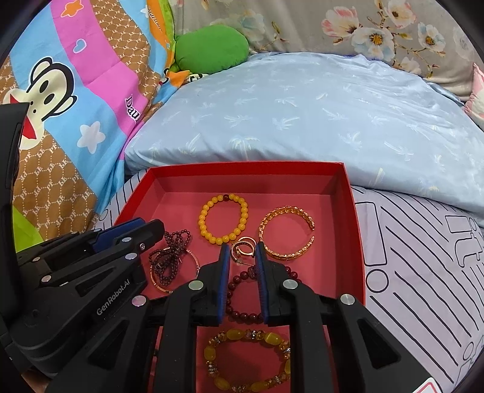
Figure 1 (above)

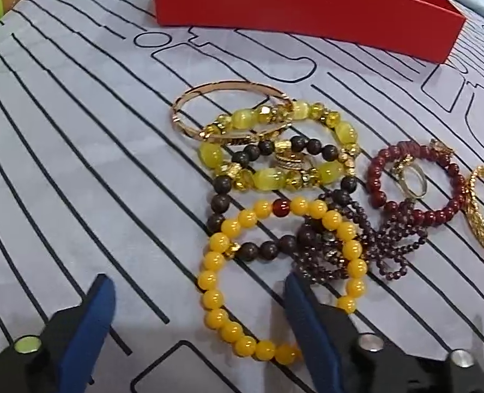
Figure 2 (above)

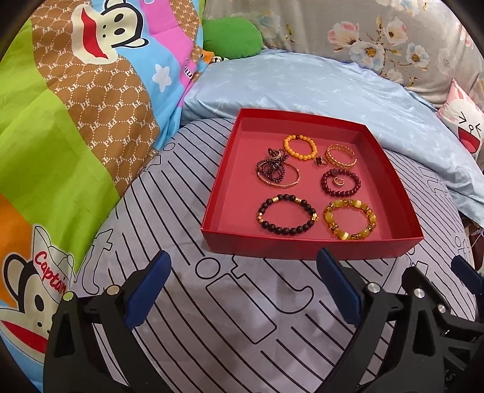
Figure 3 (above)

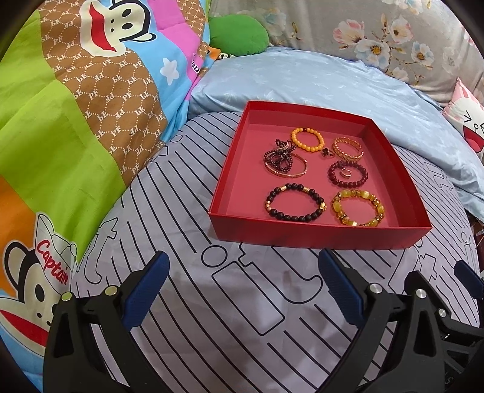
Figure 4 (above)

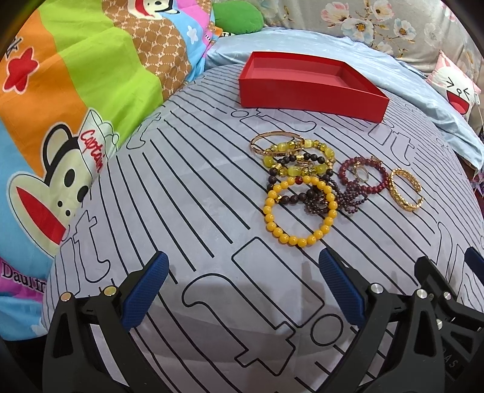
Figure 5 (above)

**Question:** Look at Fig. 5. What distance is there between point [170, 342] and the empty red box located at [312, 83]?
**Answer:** about 32.2 centimeters

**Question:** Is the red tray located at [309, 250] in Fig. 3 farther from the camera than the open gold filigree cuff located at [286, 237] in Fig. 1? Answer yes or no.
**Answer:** no

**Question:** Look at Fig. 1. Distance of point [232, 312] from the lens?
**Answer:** about 14.0 centimeters

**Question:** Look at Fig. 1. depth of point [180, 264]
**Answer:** about 18.4 centimeters

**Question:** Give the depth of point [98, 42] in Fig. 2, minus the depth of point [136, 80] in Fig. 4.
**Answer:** -3.4 centimeters

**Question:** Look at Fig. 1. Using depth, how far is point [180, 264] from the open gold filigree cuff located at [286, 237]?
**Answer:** about 11.4 centimeters

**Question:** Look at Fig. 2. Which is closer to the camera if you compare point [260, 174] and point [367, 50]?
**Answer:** point [260, 174]

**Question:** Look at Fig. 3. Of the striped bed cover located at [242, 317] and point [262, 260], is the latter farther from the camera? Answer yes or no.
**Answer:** yes

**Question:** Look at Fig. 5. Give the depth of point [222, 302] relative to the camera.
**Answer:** about 11.7 centimeters

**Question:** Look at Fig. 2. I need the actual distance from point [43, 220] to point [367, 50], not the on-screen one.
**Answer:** about 24.0 centimeters

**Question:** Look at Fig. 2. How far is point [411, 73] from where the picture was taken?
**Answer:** about 21.9 centimeters

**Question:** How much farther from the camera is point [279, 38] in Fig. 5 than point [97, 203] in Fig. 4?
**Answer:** 38.4 centimeters

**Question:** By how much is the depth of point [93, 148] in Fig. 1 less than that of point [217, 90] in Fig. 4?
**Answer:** 11.1 centimeters

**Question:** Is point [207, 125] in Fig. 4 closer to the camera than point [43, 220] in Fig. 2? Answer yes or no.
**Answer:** no

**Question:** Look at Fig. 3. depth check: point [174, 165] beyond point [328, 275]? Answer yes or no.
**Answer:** yes

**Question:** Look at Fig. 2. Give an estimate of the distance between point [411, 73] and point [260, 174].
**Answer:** about 16.4 centimeters

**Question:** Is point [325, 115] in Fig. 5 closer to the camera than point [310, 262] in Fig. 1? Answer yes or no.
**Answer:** no

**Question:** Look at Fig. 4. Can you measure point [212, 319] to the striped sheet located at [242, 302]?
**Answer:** about 3.1 centimeters

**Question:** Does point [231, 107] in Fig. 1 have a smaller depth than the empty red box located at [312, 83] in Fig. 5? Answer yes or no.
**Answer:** no

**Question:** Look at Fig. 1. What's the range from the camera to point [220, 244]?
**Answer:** about 18.9 centimeters

